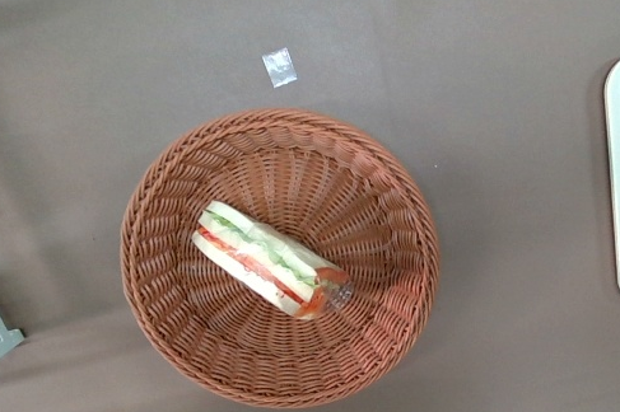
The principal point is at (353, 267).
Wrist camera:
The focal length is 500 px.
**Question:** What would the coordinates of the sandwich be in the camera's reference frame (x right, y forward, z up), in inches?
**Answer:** (-2.8, 16.1, 0.2)

